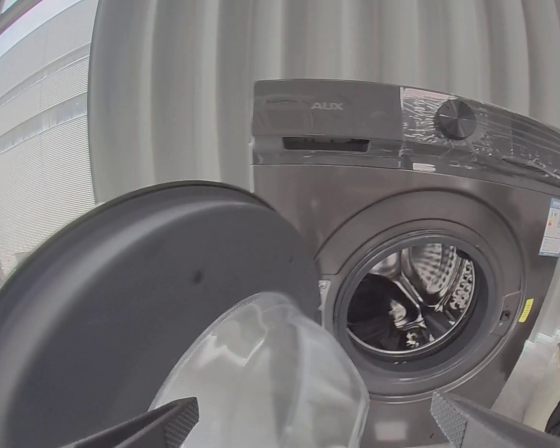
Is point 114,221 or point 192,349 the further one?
point 192,349

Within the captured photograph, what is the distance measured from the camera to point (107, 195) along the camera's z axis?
0.812 meters

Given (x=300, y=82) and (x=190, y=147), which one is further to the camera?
(x=190, y=147)

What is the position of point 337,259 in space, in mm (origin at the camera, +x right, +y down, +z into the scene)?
(91, 55, 387)

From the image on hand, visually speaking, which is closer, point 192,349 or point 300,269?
point 192,349

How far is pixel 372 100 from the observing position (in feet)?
1.064

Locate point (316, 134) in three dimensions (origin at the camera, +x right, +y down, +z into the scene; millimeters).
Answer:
(48, -124, 336)

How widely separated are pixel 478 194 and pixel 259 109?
0.353 metres

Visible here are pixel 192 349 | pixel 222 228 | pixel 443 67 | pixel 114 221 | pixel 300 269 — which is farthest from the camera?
pixel 443 67

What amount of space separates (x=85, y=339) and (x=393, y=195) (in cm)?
37.7

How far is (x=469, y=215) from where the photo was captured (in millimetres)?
336

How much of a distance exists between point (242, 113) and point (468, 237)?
676 millimetres

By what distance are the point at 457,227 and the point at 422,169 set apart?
0.384ft

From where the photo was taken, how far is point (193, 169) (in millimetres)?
780

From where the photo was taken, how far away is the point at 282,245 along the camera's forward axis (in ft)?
0.752

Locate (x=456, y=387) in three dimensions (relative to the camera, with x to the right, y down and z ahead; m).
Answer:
(0.393, 0.352, 0.389)

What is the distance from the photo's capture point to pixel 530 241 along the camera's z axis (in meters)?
0.313

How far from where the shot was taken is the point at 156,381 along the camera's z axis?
102 millimetres

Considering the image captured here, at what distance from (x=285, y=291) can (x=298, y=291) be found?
34mm

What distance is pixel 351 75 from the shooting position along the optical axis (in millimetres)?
704

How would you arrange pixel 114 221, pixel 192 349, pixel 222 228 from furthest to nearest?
pixel 222 228
pixel 192 349
pixel 114 221

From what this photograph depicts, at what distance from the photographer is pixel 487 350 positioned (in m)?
0.370

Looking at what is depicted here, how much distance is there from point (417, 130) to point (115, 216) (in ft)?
1.181
